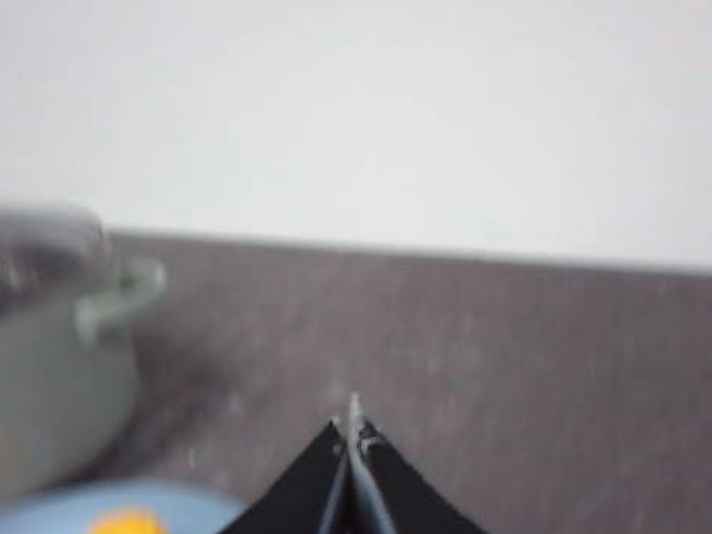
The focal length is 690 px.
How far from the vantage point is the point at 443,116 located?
742 millimetres

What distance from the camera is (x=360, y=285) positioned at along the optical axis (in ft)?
2.362

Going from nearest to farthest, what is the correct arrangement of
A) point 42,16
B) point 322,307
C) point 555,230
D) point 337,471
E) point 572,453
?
point 337,471, point 572,453, point 322,307, point 555,230, point 42,16

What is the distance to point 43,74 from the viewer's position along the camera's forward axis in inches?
33.58

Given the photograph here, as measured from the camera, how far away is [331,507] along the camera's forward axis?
0.100 m

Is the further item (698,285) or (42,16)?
(42,16)

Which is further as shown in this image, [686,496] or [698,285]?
[698,285]

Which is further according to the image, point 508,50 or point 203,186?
point 203,186

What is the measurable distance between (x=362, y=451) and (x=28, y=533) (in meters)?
0.313

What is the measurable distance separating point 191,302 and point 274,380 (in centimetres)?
18.7

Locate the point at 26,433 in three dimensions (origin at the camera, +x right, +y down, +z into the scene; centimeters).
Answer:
(-17.1, 8.6, 35.6)

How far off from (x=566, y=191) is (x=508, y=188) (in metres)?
0.060

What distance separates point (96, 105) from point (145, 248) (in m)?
0.181

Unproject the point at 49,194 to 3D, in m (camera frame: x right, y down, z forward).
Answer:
(-0.403, -0.095, 0.921)

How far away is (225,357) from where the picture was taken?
57.8cm

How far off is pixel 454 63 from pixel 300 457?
2.177ft

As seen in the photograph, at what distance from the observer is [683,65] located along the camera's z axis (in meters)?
0.661

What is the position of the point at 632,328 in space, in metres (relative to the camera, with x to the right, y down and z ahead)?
(0.239, 0.053, 0.601)

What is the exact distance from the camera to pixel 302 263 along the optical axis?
78.8 centimetres

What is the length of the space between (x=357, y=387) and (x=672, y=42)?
0.437 meters

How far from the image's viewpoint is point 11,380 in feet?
1.132

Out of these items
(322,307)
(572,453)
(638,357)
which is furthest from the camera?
(322,307)

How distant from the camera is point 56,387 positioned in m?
0.367
